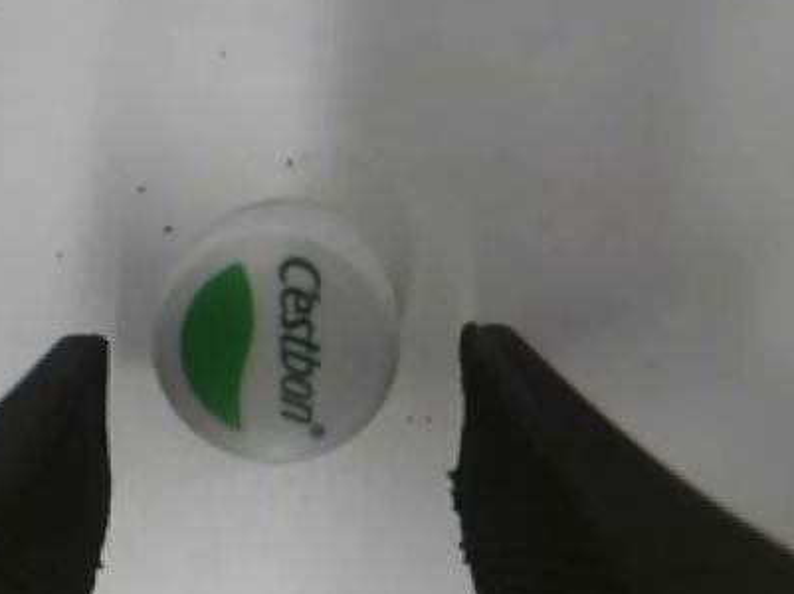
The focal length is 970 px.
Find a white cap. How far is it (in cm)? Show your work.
Position in the image: (274, 331)
Edge pixels: (192, 249), (367, 424)
Size in the image = √((367 - 192)² + (424 - 249)²) = 247 px
Actual size ≈ 2.9 cm
Distance from the camera = focal length · actual size / size in the image = 970 · 2.9 / 247 = 11.4 cm
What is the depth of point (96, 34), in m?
0.129
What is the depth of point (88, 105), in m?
0.131
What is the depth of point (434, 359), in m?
0.133
